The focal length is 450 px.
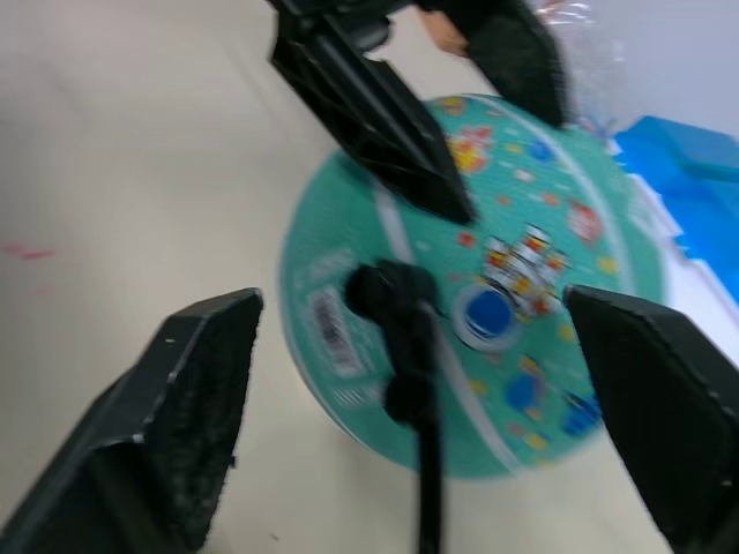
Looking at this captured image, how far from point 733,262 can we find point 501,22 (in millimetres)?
393

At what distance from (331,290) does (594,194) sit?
0.097 m

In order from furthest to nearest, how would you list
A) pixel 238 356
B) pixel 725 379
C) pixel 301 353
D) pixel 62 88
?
pixel 62 88, pixel 301 353, pixel 238 356, pixel 725 379

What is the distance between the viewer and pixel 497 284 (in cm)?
14.8

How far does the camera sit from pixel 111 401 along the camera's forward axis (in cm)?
6.0

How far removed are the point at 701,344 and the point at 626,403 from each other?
0.017 metres

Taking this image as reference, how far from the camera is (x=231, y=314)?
84 mm

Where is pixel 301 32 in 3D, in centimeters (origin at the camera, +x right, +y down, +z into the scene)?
(-2.1, -7.7, 14.3)

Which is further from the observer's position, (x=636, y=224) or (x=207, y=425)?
(x=636, y=224)

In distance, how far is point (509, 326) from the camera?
5.75 inches

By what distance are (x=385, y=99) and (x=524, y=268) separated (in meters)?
0.071

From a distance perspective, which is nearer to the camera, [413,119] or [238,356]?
[238,356]

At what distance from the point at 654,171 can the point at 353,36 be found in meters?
0.440

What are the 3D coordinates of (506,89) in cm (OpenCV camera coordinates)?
(5.6, -7.4, 18.1)

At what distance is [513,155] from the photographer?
16.0 cm

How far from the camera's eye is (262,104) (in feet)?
1.283

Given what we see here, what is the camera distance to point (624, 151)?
487 mm

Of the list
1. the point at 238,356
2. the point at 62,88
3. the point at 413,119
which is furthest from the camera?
the point at 62,88

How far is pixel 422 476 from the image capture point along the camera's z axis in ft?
0.411

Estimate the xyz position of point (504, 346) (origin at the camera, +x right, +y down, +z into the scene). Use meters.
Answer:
(0.044, 0.024, 0.146)

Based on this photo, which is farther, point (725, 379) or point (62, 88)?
point (62, 88)

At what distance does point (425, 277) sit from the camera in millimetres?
147

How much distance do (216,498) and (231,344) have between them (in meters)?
0.026
